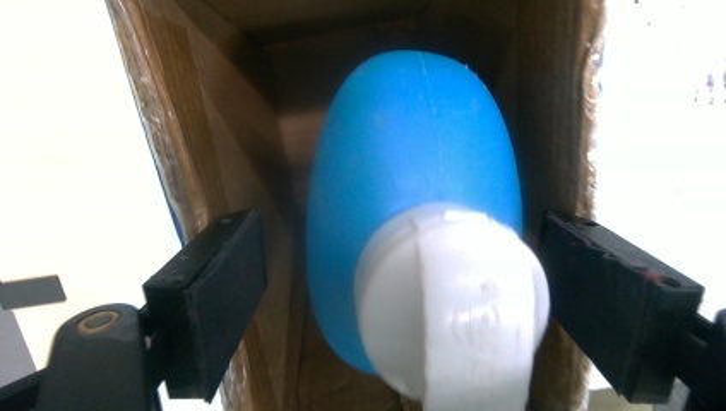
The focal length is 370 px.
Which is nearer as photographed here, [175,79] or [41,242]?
[175,79]

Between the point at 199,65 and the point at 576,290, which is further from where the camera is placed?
the point at 199,65

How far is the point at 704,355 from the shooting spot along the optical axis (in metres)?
0.061

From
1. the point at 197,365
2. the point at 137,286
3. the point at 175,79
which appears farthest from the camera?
the point at 137,286

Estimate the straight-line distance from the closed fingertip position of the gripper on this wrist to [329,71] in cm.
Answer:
16.3

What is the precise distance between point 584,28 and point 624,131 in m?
0.218

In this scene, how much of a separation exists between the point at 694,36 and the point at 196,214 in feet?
1.090

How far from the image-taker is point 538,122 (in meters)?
0.097

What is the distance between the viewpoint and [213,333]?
70mm

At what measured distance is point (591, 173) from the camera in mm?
85

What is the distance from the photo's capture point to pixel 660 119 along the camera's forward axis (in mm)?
262

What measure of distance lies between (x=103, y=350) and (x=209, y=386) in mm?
21

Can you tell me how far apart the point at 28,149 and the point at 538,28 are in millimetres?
312

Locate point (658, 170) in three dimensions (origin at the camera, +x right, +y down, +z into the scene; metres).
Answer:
(0.217, -0.026, 0.271)

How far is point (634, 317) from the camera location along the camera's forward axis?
6.7 cm

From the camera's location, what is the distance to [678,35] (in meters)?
0.250

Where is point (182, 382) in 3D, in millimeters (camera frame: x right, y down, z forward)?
(-33, 32, 67)

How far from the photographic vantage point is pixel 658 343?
0.066m

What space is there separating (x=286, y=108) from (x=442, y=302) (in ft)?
0.685

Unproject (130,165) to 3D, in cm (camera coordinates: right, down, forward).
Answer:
(-15.9, -2.8, 25.3)

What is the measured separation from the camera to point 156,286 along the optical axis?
0.064 meters

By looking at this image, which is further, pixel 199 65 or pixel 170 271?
pixel 199 65

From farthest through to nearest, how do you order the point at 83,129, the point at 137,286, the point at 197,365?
the point at 137,286
the point at 83,129
the point at 197,365

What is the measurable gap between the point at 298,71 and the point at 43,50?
16.2cm

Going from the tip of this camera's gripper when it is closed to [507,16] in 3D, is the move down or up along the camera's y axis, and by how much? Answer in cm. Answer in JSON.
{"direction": "up", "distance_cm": 6.6}

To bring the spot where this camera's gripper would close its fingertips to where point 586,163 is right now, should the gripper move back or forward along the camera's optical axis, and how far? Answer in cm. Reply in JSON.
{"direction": "back", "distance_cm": 2.9}

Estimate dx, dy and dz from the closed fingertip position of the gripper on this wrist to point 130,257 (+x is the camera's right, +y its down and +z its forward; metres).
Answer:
(-0.178, 0.030, 0.155)
